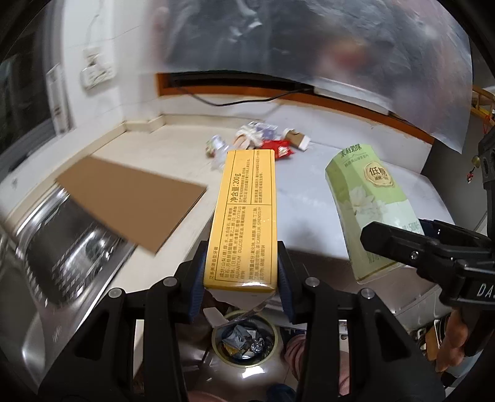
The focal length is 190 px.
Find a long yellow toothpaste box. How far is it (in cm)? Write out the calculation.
Pixel: (244, 216)
Opposite edges: (210, 230), (276, 230)
Size in pixels = 276 − 210 = 66 px
Physical size ≈ 3.7 cm
Distance from the camera = focal length × physical size / size in pixels = 190 × 3.7 / 66 = 10.7 cm
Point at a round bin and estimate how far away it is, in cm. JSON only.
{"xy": [244, 340], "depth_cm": 66.5}
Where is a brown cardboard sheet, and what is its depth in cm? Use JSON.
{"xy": [135, 201], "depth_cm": 33.8}
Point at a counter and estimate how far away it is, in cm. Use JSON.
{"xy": [309, 173], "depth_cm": 43.2}
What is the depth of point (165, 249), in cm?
26.3
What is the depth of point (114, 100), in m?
0.569
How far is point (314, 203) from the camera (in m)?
0.351
